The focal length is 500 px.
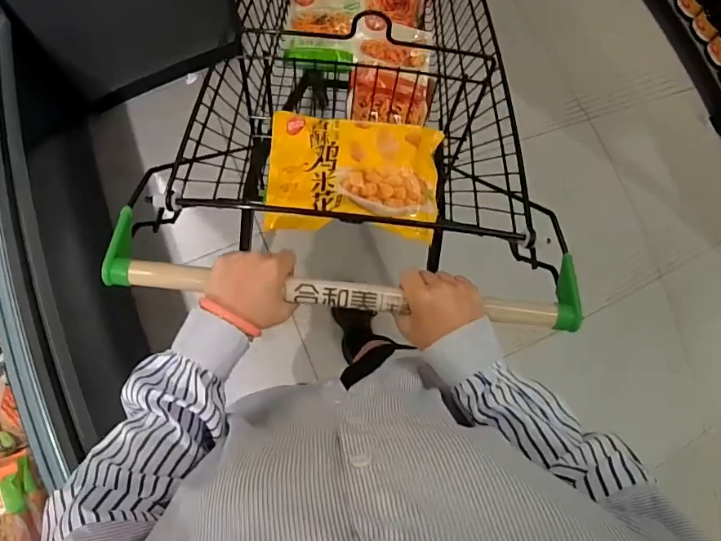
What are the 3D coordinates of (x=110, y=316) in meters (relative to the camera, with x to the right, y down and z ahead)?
(-0.702, 0.126, 1.289)

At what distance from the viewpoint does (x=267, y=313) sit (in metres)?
0.48

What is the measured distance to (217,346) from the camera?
449 millimetres

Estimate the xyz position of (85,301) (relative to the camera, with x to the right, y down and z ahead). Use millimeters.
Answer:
(-769, 83, 1261)

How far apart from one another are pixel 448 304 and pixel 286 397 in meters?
0.19

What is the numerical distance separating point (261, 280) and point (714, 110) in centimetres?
206.4

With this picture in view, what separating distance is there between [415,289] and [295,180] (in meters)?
0.29

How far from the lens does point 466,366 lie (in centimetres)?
47.7

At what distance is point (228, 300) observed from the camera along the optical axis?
477 mm

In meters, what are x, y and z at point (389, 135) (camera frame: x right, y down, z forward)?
(0.045, -0.201, 0.730)

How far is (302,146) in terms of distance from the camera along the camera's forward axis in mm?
701

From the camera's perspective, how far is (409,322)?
0.51m

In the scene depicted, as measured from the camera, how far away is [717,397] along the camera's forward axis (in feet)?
4.66

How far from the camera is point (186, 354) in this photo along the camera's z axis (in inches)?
17.50

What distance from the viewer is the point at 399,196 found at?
706 mm
